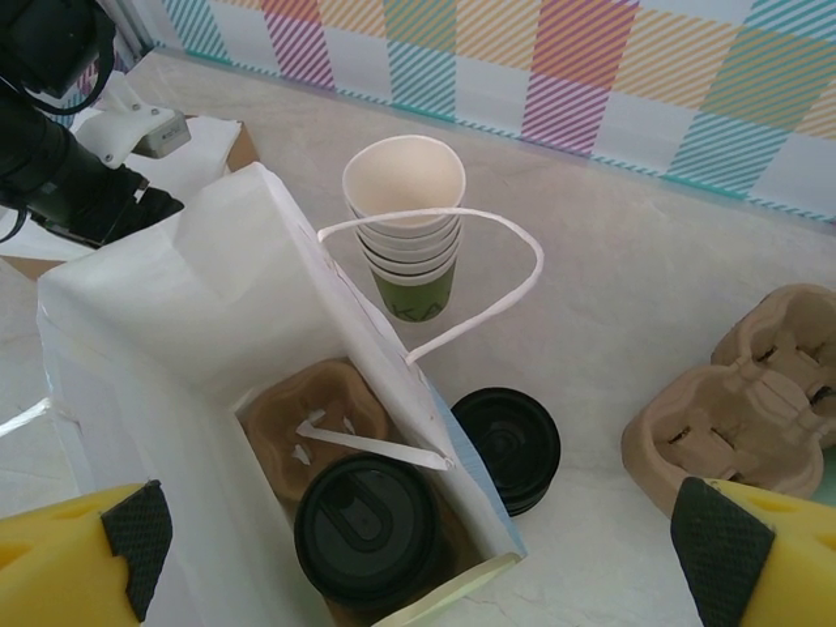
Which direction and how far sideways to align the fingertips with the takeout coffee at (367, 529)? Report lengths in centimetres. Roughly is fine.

3 cm left to line up with the takeout coffee at (367, 529).

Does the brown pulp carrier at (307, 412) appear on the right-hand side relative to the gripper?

no

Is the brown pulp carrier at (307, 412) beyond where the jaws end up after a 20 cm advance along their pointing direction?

yes

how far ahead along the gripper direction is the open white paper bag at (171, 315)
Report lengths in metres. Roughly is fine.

0.19 m from the fingertips.

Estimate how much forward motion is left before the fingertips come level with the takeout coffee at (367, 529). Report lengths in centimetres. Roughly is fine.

15 cm more.

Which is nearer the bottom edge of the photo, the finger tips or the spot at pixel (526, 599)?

The spot at pixel (526, 599) is closer to the bottom edge than the finger tips.

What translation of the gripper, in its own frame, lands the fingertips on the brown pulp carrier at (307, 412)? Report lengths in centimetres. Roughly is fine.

Measured from the fingertips in the tool frame, the brown pulp carrier at (307, 412) lies 10 cm left, 21 cm down and 30 cm forward.

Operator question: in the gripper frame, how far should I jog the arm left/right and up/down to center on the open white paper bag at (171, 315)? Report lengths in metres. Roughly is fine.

The in-plane displacement from the gripper axis to the open white paper bag at (171, 315) amounts to 0.14 m left and 0.06 m down.

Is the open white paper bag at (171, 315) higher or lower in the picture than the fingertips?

The open white paper bag at (171, 315) is higher in the picture.

